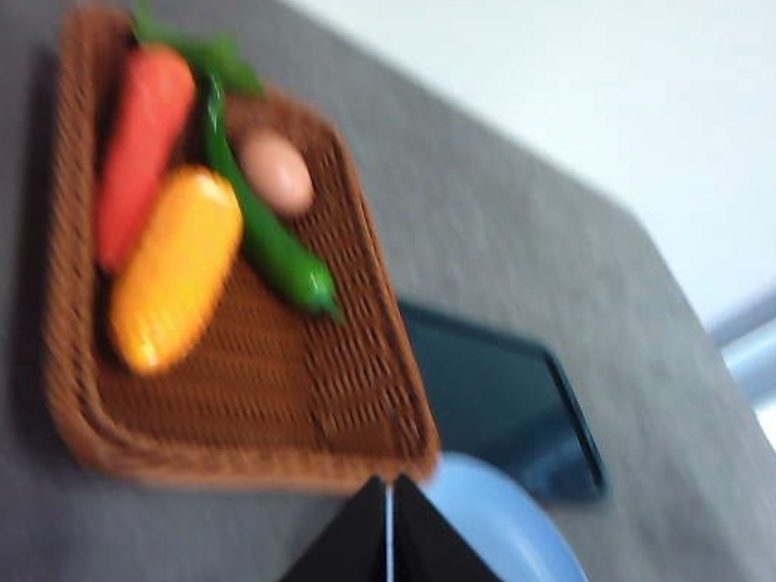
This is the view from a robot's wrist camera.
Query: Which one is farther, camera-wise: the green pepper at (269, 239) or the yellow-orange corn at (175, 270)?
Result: the green pepper
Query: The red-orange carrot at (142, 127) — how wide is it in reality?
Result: 0.032 m
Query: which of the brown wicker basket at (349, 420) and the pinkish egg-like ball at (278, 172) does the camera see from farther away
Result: the pinkish egg-like ball
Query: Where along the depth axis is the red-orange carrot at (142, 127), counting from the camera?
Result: 0.367 m
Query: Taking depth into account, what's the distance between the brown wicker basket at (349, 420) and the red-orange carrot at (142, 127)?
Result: 0.195 m
